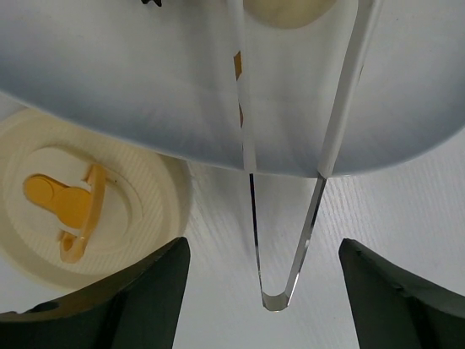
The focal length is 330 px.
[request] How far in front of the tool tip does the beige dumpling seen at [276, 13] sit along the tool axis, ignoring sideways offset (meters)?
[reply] 0.098 meters along the approach axis.
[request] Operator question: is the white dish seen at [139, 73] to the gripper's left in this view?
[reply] yes
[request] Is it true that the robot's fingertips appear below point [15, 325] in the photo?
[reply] No.
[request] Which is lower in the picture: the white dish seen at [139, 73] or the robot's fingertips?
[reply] In the picture, the robot's fingertips appear lower than the white dish seen at [139, 73].
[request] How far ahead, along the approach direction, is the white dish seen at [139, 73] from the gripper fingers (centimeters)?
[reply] Estimated 8.4 centimeters.
